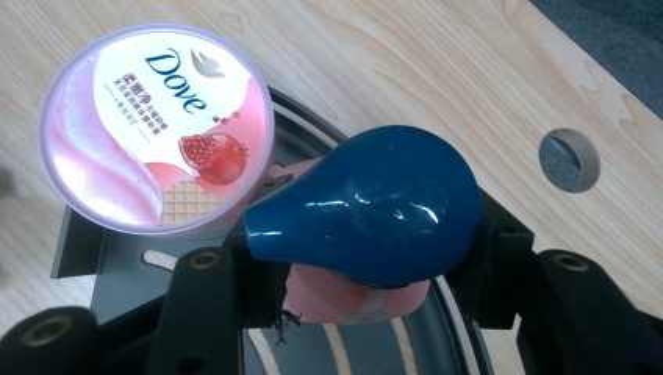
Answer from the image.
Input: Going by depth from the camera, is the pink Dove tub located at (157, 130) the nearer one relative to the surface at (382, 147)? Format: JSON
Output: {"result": false}
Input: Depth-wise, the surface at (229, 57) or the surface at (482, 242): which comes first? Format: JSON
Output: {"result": "surface at (482, 242)"}
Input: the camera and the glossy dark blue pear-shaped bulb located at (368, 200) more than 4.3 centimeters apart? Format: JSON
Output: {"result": true}
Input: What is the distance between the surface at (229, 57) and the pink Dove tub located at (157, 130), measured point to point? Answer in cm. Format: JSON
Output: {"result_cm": 4.6}
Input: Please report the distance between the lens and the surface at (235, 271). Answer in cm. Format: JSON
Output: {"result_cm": 7.0}
